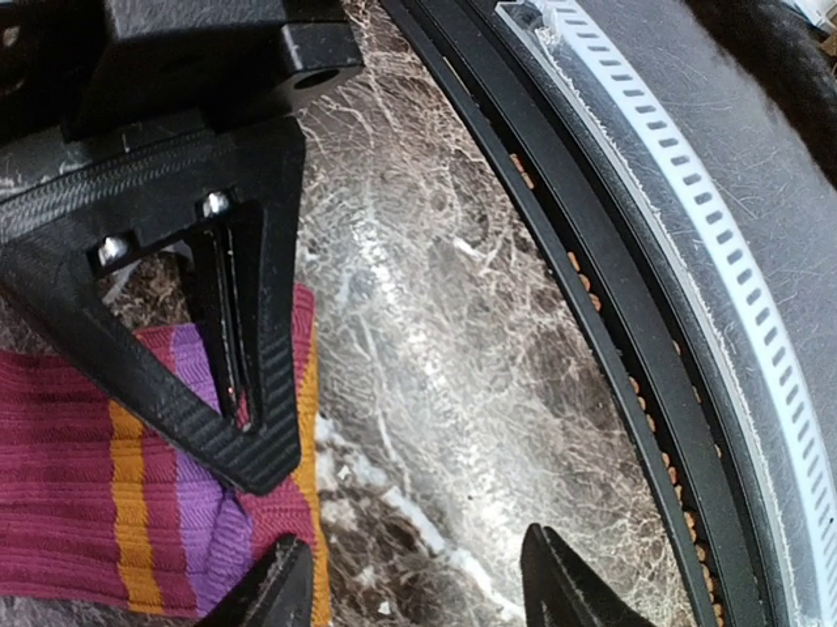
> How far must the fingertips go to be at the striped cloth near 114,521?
79 mm
